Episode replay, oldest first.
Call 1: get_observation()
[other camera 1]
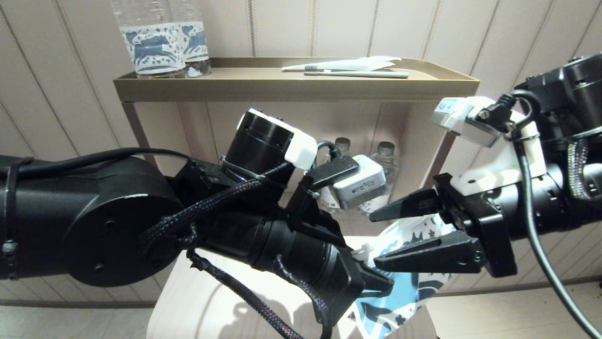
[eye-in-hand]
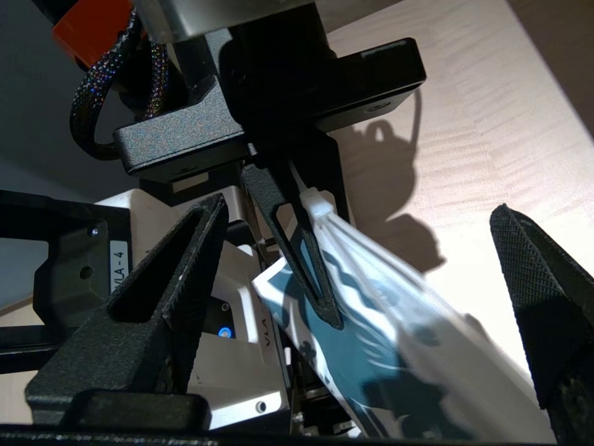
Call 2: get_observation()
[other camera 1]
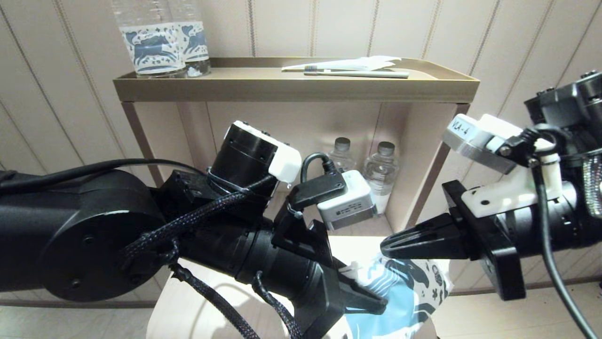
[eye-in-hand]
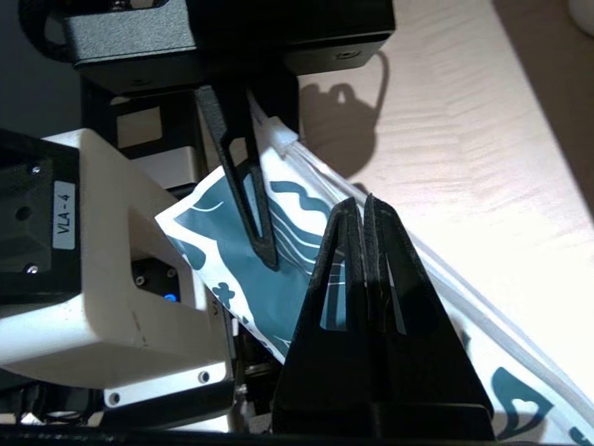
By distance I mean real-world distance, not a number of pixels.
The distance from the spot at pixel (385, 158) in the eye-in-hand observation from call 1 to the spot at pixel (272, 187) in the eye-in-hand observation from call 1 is 21.4 cm.
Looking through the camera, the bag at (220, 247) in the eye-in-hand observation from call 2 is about 18.9 cm away.
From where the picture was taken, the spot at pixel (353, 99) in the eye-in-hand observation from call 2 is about 37.8 cm away.
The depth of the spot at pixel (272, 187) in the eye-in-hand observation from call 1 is 18.4 cm.
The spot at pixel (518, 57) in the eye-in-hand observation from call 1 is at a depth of 35.2 cm.
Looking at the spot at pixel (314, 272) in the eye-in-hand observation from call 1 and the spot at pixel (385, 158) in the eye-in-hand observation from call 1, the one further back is the spot at pixel (385, 158) in the eye-in-hand observation from call 1.
